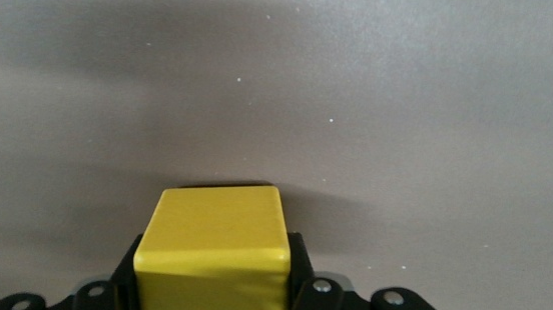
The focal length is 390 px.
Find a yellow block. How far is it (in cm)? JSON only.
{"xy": [212, 258], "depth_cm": 12.1}
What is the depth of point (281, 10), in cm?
15.6
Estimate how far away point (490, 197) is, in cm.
17.3
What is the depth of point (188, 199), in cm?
15.8
